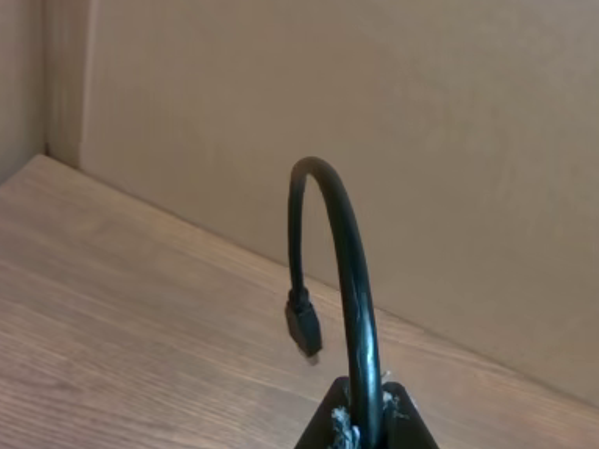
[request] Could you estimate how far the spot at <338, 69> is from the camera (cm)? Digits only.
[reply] 51.0
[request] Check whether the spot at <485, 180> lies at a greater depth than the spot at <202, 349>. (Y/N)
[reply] N
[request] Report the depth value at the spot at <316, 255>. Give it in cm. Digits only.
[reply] 70.1
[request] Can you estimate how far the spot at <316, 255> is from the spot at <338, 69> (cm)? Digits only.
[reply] 27.5
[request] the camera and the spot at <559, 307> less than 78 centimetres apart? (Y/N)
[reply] Y
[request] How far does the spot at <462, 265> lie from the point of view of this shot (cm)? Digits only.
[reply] 62.7
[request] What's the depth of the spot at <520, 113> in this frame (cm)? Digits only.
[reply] 47.2
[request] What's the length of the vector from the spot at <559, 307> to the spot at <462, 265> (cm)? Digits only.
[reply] 14.1
